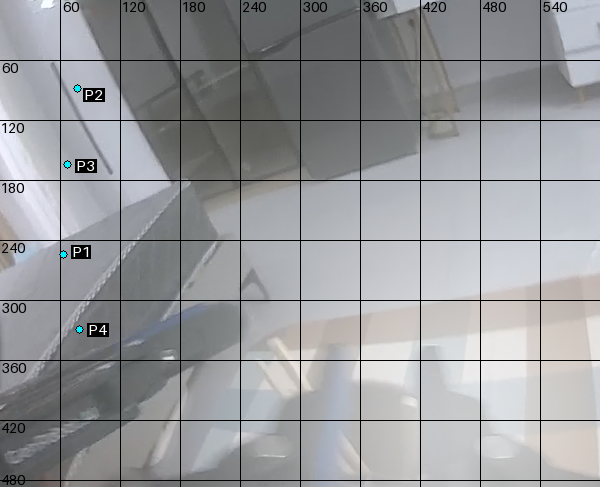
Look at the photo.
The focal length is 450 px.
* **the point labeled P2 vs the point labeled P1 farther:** the point labeled P2
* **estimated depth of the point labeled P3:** 2.53 m
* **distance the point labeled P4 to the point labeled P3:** 2.10 m
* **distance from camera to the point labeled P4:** 0.82 m
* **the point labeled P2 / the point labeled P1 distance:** 1.34 m
